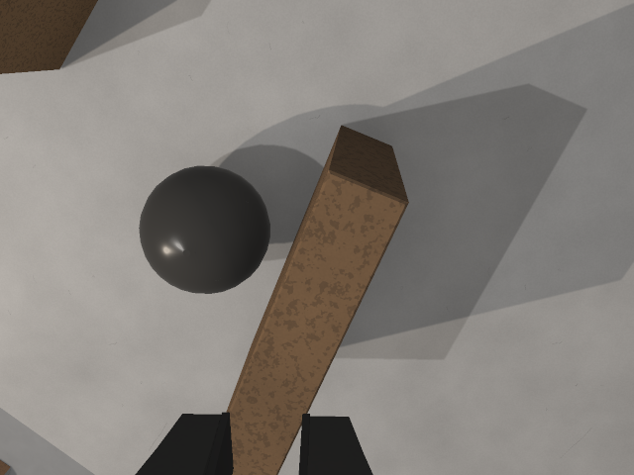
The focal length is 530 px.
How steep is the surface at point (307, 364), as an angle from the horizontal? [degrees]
0 degrees
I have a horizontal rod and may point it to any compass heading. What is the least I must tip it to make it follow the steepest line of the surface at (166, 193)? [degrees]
56 degrees
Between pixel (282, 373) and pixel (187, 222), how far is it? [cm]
7.1 cm
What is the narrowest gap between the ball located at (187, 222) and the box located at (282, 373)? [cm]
1.0 cm
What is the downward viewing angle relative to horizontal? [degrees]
70 degrees
